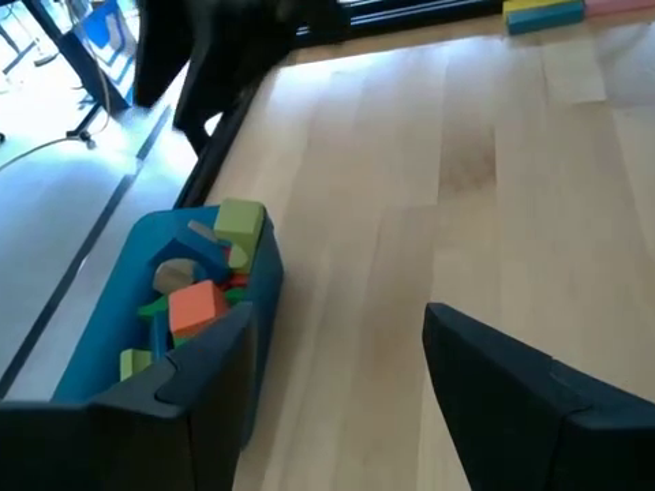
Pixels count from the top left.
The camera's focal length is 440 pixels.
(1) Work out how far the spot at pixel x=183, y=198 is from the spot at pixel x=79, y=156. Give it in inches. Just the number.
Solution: 94.7
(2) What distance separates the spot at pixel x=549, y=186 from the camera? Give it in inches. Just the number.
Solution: 14.7
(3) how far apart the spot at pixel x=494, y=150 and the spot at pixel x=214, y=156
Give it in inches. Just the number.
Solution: 11.5
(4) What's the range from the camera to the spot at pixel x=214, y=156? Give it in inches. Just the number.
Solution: 19.6
